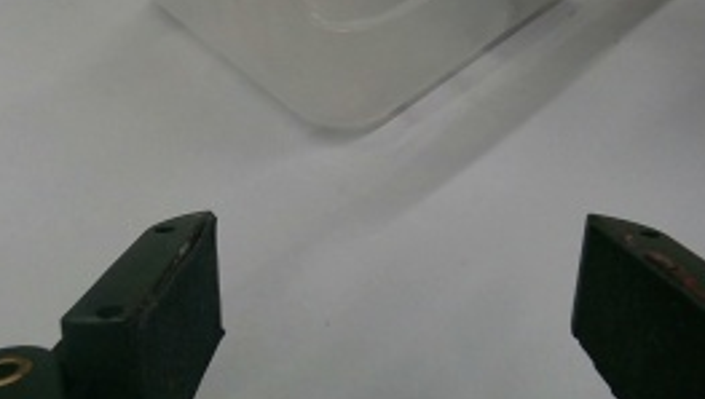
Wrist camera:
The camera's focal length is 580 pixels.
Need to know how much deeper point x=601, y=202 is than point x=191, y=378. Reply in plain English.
By about 0.100 m.
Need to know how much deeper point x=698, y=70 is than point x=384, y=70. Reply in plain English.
By about 0.045 m.
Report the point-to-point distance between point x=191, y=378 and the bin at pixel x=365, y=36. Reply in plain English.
About 0.107 m, straight-line.
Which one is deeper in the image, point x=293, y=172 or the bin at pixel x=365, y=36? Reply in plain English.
Point x=293, y=172 is further.
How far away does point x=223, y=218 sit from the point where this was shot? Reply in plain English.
Its depth is about 0.183 m.
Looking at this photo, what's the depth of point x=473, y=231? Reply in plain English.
Around 0.180 m.
